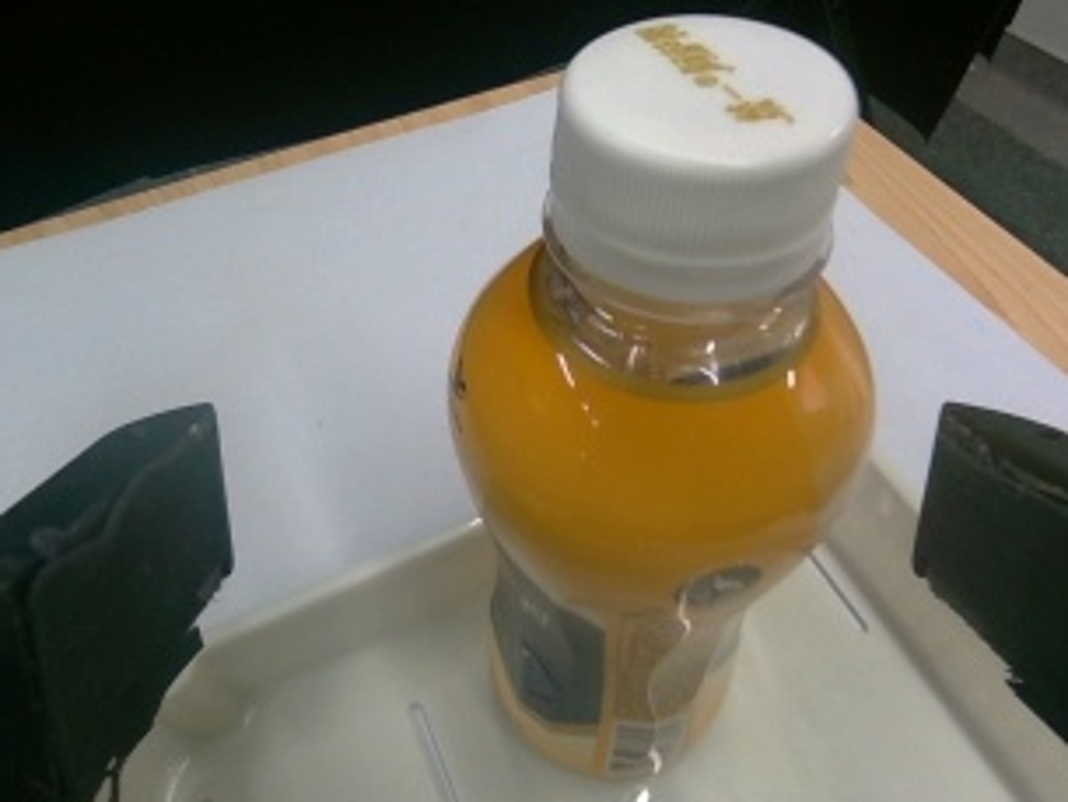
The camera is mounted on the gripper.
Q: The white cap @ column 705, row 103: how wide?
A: Something like 28 mm.
